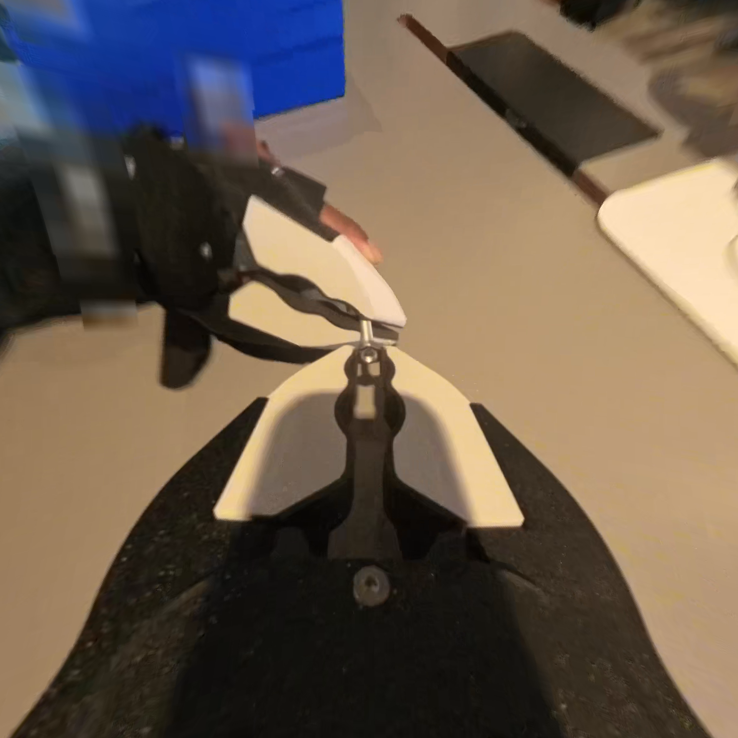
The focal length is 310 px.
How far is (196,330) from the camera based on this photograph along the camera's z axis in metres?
0.237

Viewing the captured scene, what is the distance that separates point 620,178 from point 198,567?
1.250 ft

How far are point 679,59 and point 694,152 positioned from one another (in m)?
3.680

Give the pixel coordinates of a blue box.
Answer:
[259,52]

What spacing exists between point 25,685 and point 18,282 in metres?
0.204

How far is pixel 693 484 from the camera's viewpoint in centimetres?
16.4

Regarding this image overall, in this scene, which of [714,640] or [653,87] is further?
[653,87]

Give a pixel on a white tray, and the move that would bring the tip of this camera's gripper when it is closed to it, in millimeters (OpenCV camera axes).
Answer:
[670,247], offset (222, -78, 84)

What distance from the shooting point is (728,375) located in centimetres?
18.7

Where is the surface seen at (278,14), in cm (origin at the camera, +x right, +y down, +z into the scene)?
(-8.0, -31.5, 27.5)

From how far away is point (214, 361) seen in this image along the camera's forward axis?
0.224 meters

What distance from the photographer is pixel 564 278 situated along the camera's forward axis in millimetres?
228

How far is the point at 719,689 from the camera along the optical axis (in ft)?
0.429

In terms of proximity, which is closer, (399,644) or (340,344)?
(399,644)

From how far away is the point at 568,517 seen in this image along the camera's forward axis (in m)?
0.063

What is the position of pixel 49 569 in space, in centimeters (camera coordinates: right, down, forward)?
(-18.2, 11.4, 17.6)

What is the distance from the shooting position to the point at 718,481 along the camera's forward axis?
0.537 ft

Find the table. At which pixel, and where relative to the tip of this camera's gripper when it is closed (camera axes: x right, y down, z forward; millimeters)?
(479, 239), offset (90, -94, 108)

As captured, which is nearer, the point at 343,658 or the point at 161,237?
the point at 343,658

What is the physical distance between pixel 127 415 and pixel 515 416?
255mm

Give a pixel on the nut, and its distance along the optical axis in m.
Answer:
(369, 355), 0.141 m
